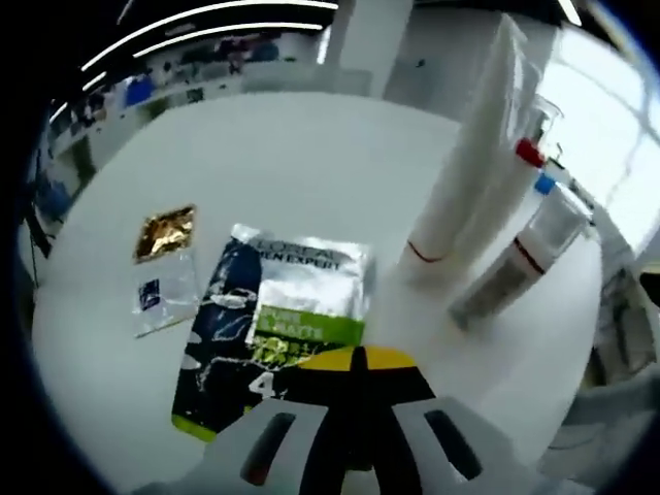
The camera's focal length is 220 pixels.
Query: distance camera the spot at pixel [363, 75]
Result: 135 centimeters
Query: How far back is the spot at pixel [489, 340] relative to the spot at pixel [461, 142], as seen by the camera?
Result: 6 centimeters
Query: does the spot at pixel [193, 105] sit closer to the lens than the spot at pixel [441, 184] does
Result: no
